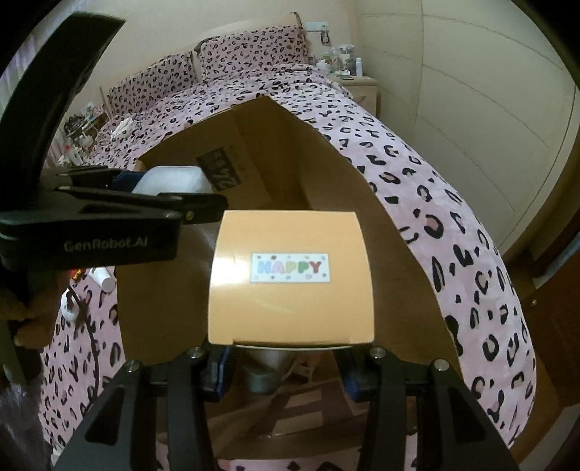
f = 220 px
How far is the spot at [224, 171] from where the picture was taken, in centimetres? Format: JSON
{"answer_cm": 21.4}

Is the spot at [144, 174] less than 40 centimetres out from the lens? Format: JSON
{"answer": true}

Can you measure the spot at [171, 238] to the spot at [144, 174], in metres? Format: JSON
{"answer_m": 0.111}

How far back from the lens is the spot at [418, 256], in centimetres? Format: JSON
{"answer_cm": 24.4}

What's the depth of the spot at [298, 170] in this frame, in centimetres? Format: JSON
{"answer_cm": 23.1}

